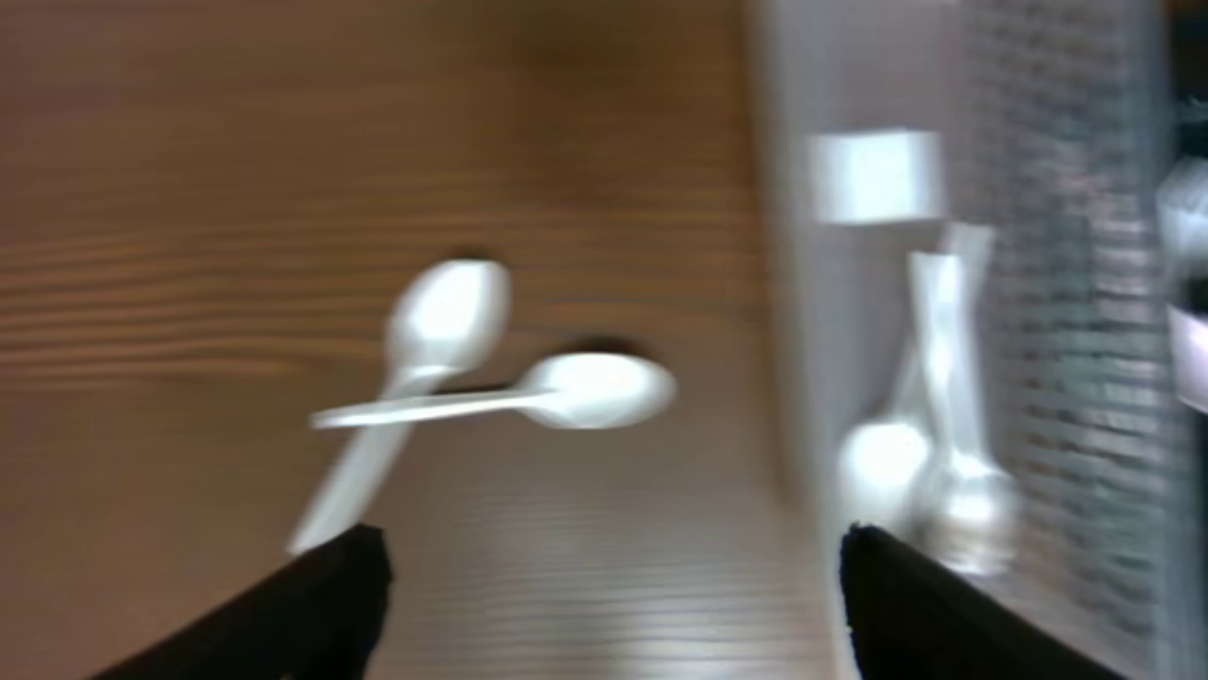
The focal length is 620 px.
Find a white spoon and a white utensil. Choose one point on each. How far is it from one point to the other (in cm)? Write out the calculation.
White spoon: at (450, 310), depth ≈ 30.0 cm
White utensil: at (971, 537), depth ≈ 31.7 cm
Offset across the image ≈ 29.1 cm
Depth offset = 31.7 - 30.0 = 1.7 cm
Straight-line distance = √(offset across the image² + depth offset²) = √(29.1² + 1.7²) = 29.1 cm
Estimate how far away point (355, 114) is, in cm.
31.0
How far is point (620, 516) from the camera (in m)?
0.317
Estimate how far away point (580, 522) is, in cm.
31.7
